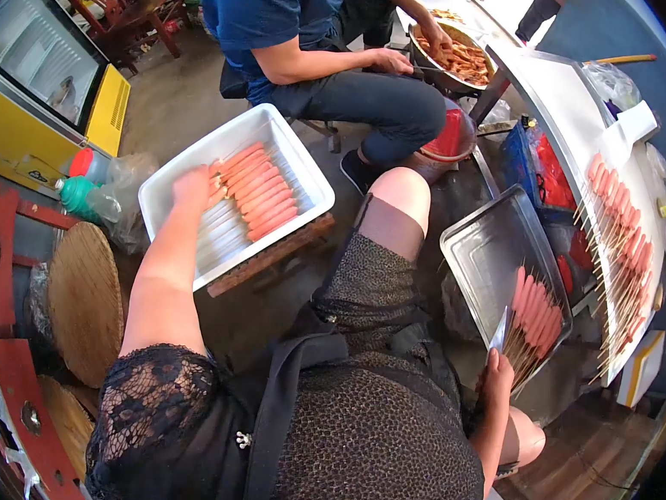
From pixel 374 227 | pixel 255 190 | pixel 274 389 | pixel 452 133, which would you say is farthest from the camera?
pixel 452 133

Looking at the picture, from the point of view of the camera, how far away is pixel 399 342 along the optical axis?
373mm

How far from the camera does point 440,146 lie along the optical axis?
0.673 metres

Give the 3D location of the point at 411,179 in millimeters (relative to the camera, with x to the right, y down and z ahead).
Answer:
(130, -114, 408)

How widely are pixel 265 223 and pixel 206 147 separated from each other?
0.690ft

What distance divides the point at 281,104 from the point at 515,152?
854 millimetres

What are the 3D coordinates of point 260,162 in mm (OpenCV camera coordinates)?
(-162, -197, 555)

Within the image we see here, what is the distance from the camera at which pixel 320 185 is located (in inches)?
18.24

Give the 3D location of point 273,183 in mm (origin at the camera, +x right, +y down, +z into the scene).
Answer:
(-129, -146, 554)

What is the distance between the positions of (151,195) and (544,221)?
137.8 cm

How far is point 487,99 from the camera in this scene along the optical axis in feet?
1.872

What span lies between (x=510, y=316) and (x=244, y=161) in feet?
2.519

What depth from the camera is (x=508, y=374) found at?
388 mm

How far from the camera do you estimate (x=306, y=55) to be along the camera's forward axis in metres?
0.417

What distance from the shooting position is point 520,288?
55.3cm

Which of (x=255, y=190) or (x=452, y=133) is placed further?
(x=452, y=133)

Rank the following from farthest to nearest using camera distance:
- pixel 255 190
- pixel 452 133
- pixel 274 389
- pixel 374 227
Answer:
1. pixel 452 133
2. pixel 255 190
3. pixel 374 227
4. pixel 274 389

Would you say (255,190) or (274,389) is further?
(255,190)

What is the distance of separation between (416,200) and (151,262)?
1.350ft

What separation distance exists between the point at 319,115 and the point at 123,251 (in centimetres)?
82.4

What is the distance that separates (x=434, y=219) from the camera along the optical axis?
0.893m

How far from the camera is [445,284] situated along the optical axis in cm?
71.5
